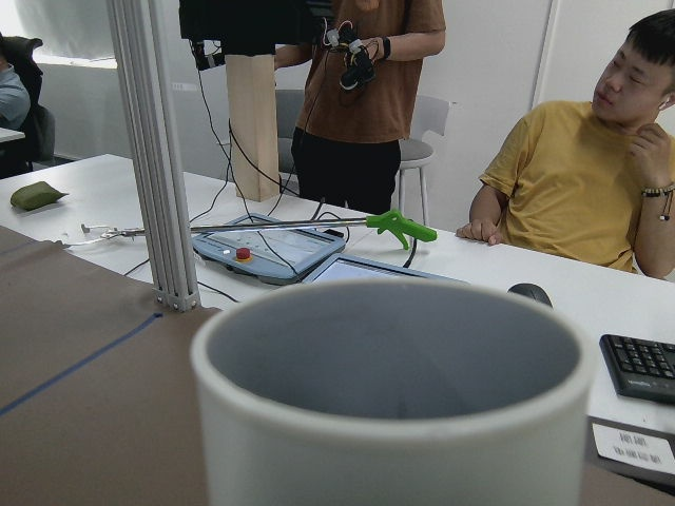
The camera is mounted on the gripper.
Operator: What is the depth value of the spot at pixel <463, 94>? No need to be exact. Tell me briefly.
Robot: The camera is 7 feet from the spot at pixel <463, 94>.
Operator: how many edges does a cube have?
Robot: a cube has 12 edges.
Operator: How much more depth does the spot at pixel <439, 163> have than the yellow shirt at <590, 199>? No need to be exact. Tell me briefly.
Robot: Estimated 4 feet.
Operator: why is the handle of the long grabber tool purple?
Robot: it's actually green
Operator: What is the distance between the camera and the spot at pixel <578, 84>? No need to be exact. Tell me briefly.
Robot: Roughly 7 feet from the viewpoint.
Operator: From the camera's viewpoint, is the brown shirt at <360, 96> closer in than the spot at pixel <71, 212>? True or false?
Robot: false
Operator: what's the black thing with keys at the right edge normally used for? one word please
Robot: typing
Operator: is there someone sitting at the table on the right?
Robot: yes, there is
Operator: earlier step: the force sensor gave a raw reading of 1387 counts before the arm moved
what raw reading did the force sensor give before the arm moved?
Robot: the force sensor read 1387 counts.
